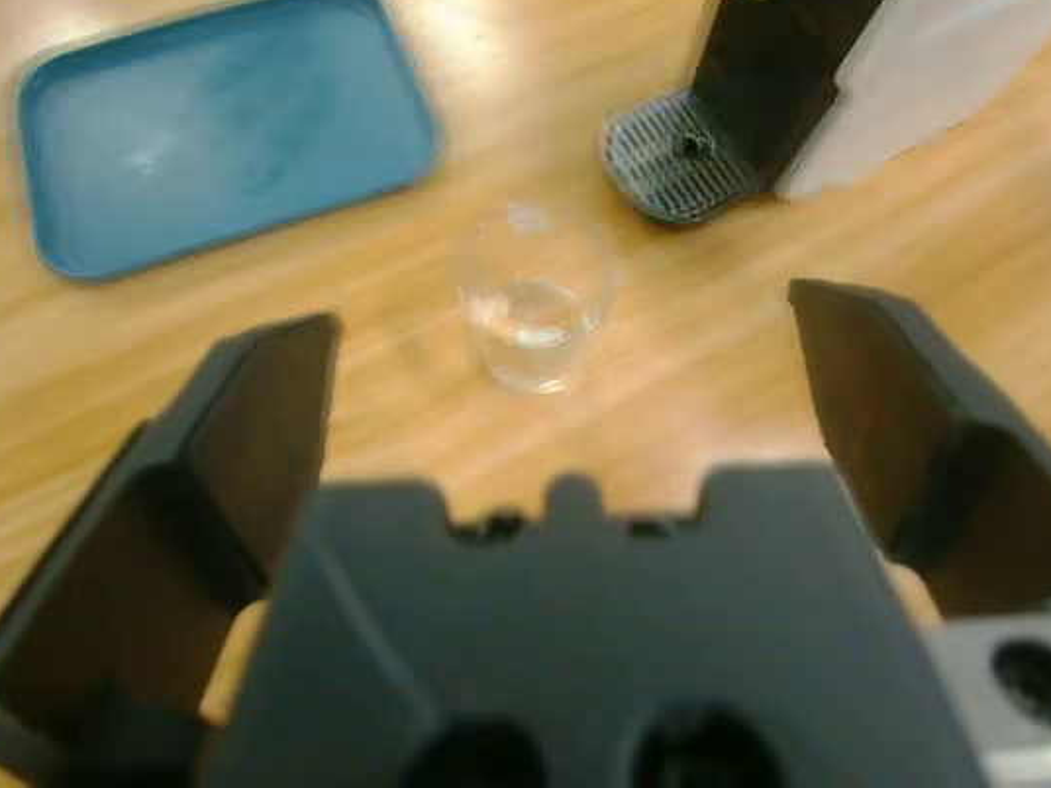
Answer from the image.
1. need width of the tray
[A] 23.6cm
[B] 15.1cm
[A] 23.6cm
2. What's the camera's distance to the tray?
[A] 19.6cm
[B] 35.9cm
[B] 35.9cm
